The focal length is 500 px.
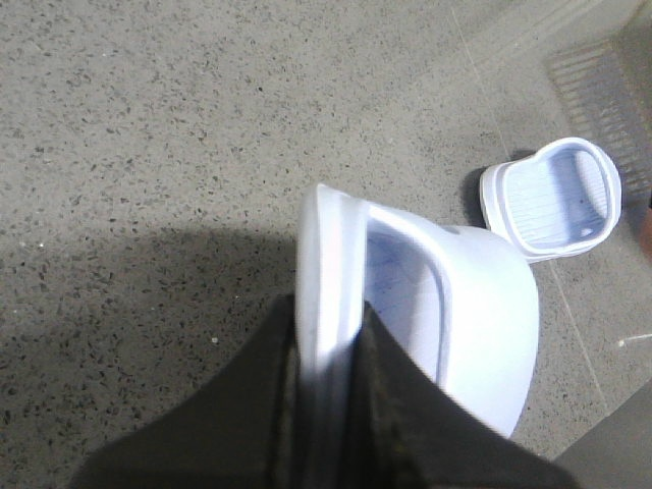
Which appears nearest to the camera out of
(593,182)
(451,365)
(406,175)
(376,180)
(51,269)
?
(451,365)

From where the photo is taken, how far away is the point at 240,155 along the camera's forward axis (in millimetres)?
279

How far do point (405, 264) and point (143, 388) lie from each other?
12.4 cm

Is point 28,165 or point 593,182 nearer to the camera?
point 28,165

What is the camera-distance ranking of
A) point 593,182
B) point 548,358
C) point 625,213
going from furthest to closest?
1. point 625,213
2. point 593,182
3. point 548,358

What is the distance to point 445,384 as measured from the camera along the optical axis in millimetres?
143

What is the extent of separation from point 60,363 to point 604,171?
507mm

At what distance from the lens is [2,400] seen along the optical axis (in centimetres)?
17.7

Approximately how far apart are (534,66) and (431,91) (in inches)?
8.81

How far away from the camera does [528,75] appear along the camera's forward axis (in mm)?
554

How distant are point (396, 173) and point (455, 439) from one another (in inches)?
11.72

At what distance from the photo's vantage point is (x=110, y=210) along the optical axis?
224mm

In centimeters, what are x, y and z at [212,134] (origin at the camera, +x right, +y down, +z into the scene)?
(-6.2, -4.7, 27.2)

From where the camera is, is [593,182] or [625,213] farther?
[625,213]

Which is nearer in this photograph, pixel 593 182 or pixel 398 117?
pixel 398 117

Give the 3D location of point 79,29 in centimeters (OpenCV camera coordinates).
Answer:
(-12.1, -9.4, 24.7)

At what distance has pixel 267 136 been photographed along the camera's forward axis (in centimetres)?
29.6

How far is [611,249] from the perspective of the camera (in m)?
0.529

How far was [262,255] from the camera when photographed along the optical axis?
0.265 m

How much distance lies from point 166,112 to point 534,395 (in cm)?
31.2

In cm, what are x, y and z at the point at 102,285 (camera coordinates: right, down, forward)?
(-9.4, 2.7, 21.2)

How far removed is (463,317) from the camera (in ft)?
0.483

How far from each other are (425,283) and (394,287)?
10mm
